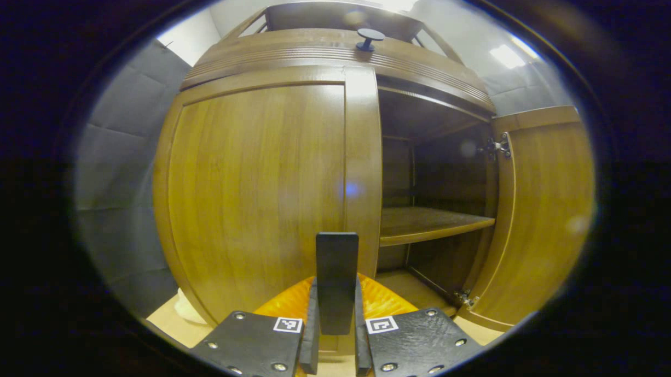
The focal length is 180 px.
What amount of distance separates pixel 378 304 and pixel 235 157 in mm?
173

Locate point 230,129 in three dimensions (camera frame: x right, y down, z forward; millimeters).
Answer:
(-101, -66, 139)

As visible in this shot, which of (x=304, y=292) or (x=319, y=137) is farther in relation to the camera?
(x=319, y=137)

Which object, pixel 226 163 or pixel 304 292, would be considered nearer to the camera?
pixel 304 292

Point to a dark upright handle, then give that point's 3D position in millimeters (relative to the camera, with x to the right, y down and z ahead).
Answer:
(337, 281), at (2, 68, 99)

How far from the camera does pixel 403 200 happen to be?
1.813ft

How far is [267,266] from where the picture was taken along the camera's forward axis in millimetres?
148

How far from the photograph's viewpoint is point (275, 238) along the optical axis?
5.89 inches

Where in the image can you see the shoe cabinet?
(287,54)

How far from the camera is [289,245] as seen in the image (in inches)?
5.97

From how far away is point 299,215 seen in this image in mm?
153

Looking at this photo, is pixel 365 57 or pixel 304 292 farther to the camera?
pixel 365 57

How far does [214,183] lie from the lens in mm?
139

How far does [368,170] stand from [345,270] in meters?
0.098

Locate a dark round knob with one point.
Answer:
(369, 37)

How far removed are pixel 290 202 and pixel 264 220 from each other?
0.031 metres

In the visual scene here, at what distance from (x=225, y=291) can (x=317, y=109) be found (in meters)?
0.249

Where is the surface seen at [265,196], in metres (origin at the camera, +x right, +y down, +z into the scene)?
(-0.063, 0.009, 0.148)

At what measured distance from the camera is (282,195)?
15.0cm

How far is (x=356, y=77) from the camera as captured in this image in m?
0.156
